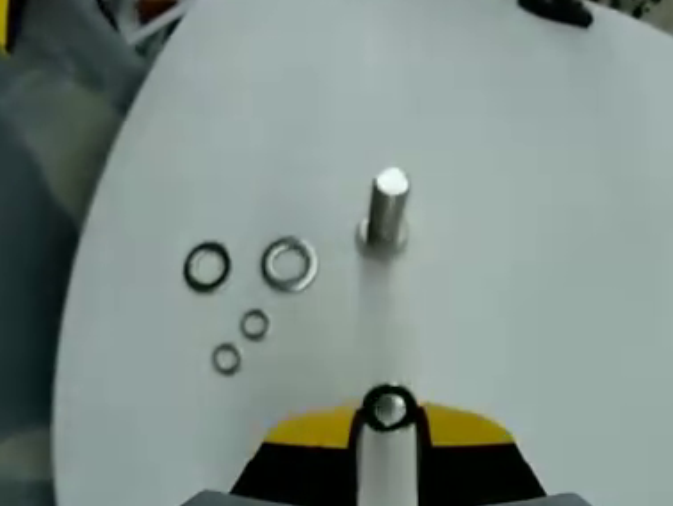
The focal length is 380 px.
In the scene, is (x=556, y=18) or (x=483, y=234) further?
(x=556, y=18)

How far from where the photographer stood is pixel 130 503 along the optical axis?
0.576 ft

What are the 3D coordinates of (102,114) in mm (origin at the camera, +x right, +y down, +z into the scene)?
(-243, -136, 313)

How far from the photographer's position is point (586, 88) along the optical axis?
0.306 m

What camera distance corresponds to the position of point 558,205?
0.249 metres

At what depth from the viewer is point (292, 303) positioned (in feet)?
0.744

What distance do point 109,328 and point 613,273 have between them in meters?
0.363

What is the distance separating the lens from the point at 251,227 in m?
0.248

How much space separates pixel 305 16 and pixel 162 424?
1.291 feet

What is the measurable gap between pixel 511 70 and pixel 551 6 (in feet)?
0.557

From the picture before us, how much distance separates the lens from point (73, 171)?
29.9 centimetres

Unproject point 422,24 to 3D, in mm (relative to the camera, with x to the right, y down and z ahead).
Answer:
(86, -244, 341)

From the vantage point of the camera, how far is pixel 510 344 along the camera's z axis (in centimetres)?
21.1

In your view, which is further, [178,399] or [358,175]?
[358,175]

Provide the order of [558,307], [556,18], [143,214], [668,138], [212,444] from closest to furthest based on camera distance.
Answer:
1. [212,444]
2. [558,307]
3. [143,214]
4. [668,138]
5. [556,18]

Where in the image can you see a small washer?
[390, 412]

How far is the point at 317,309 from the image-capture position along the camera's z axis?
8.86 inches

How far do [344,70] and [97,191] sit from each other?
23.9 centimetres
